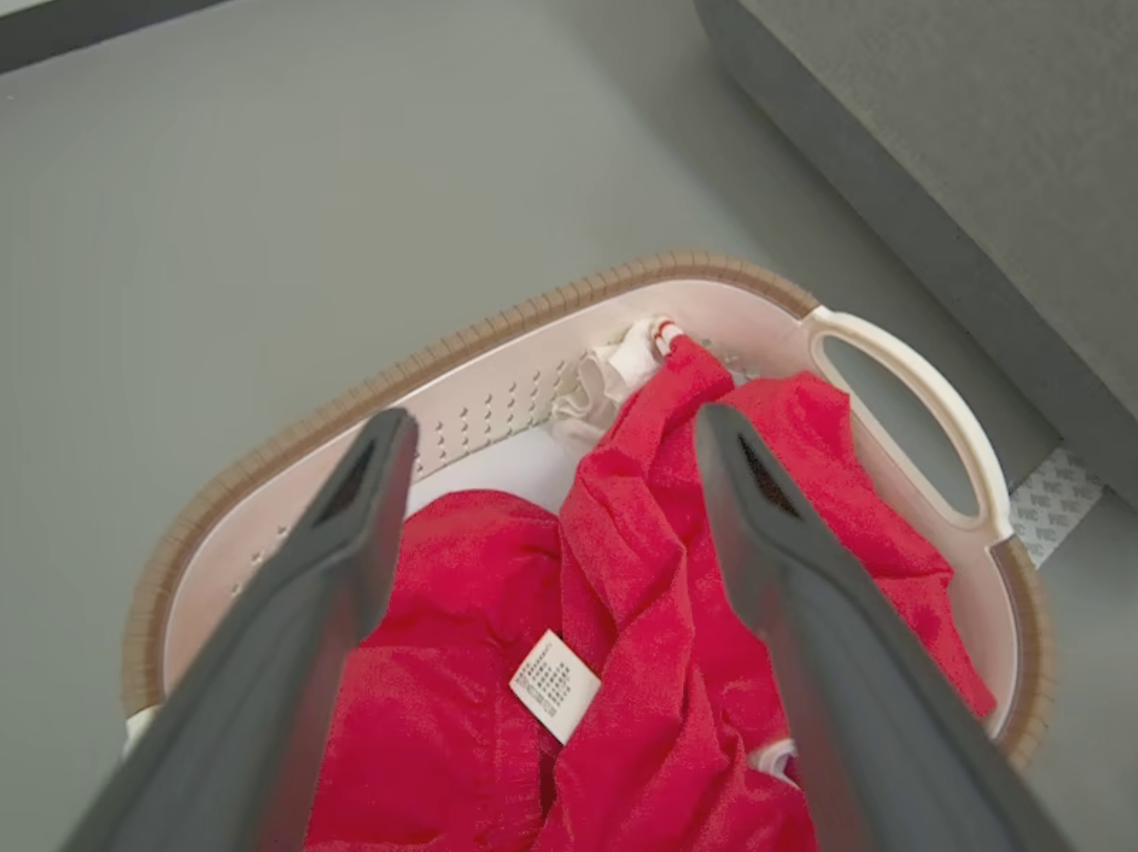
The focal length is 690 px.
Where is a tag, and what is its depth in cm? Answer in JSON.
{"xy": [557, 683], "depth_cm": 26.8}
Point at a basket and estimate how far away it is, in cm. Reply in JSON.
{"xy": [480, 385], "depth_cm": 30.6}
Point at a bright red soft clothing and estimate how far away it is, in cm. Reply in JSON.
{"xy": [449, 776], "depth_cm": 24.1}
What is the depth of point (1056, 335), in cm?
37.7
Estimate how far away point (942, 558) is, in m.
0.272
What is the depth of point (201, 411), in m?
0.387
